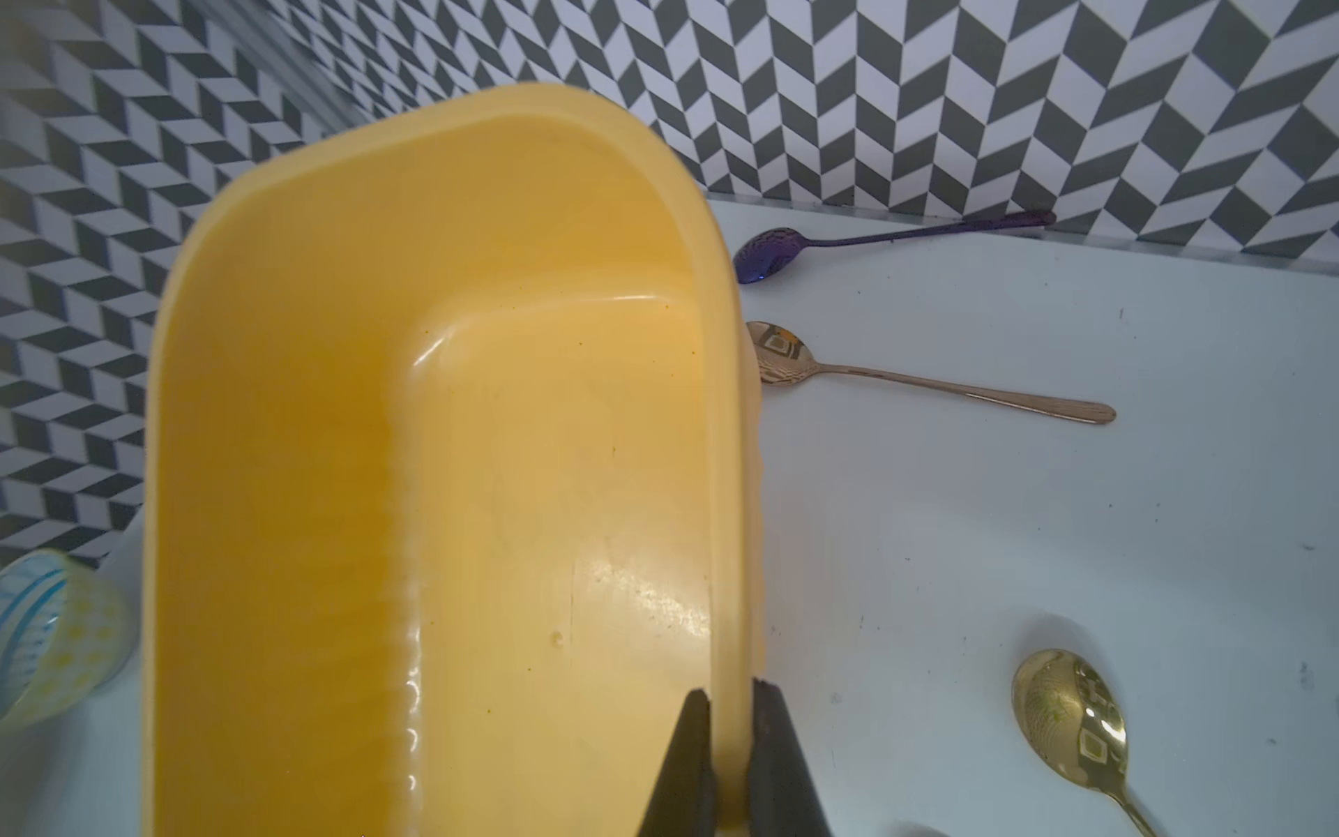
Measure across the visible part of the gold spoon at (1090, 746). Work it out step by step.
Real size ≈ 3.4 cm
Edges: (1056, 771), (1125, 723)
Size in the image = √((1125 − 1056)² + (771 − 723)²) = 84 px
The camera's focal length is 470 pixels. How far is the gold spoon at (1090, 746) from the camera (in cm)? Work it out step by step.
Depth = focal length × real size / size in the image = 470 × 3.4 / 84 = 19.0 cm
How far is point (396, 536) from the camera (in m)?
0.161
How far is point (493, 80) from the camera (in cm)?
38.7
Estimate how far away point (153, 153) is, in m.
0.433
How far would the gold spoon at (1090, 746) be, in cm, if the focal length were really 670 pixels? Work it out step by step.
Depth = focal length × real size / size in the image = 670 × 3.4 / 84 = 27.1 cm
